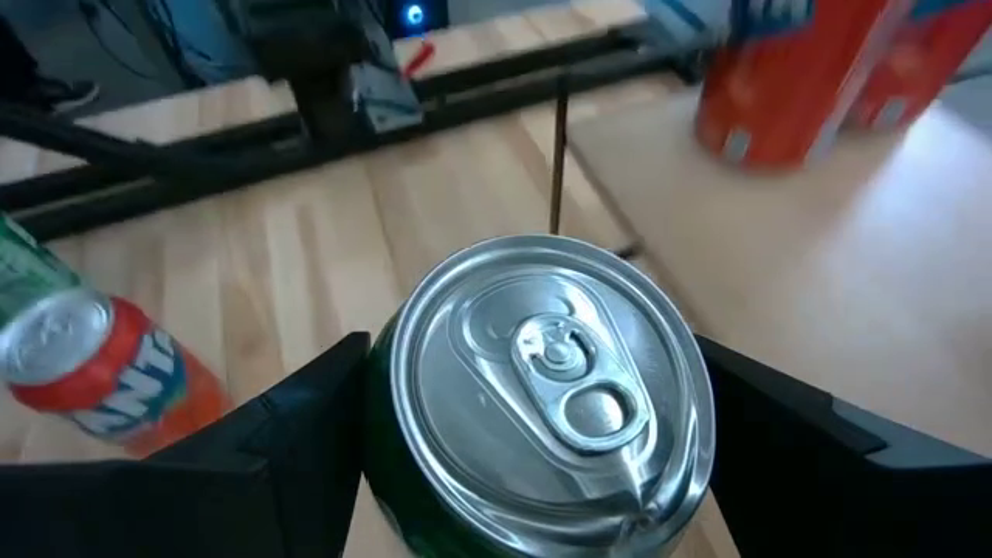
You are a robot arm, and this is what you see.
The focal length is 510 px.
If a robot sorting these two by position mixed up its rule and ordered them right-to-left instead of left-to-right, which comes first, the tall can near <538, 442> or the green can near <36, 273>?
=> the tall can
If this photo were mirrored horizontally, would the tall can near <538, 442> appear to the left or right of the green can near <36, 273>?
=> left
